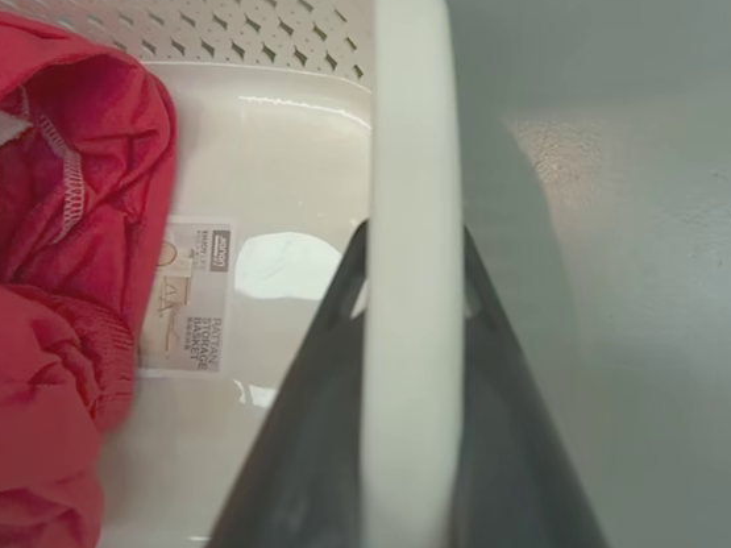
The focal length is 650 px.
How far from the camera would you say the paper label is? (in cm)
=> 23.7
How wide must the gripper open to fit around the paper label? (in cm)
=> 2.8
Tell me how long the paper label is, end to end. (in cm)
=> 5.7
